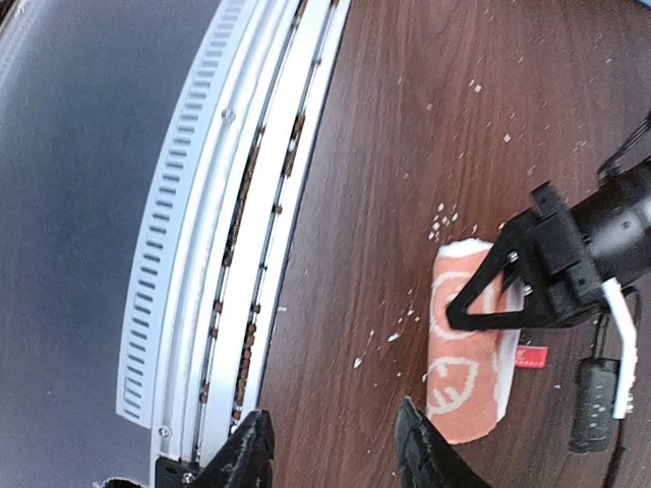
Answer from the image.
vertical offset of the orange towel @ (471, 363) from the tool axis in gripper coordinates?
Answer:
6.2 cm down
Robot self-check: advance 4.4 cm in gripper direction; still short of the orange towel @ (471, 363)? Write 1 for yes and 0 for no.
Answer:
1
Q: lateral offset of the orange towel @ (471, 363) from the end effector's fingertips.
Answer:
8.7 cm right
